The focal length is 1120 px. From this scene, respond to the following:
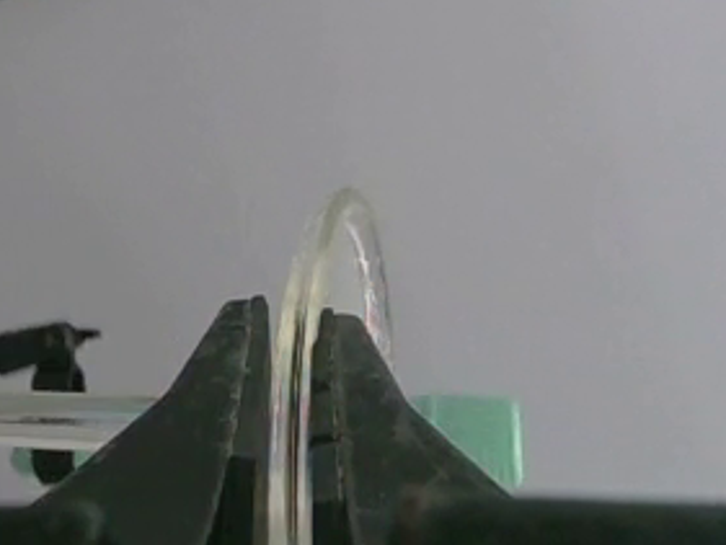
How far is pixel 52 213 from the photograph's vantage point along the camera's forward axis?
806 millimetres

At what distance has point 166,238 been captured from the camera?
31.43 inches

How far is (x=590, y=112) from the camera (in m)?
0.757

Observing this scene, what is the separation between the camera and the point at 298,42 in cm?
77.5

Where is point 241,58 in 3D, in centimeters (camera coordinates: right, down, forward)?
(-8.7, -15.3, 78.0)

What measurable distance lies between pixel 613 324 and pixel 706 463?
0.364ft

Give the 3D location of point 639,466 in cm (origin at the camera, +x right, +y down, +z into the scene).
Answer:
(18.5, 12.9, 77.6)

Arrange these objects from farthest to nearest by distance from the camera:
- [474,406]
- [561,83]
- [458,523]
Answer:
[561,83]
[474,406]
[458,523]

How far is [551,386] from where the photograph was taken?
778 mm

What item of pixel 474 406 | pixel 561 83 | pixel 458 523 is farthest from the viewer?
pixel 561 83

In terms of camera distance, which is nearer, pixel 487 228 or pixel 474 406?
pixel 474 406

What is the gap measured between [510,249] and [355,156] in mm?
124

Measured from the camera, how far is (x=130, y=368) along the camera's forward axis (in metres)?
0.810

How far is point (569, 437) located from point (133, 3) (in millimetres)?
432

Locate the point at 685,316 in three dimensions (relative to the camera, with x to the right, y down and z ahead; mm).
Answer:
(215, 28, 763)

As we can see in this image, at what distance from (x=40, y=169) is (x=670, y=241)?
448mm

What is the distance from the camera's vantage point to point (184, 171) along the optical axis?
2.599 feet

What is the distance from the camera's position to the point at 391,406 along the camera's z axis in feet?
0.336

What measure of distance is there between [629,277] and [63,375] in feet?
1.307

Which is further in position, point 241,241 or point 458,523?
point 241,241

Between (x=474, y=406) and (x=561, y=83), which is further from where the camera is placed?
(x=561, y=83)

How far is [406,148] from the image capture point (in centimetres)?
77.3
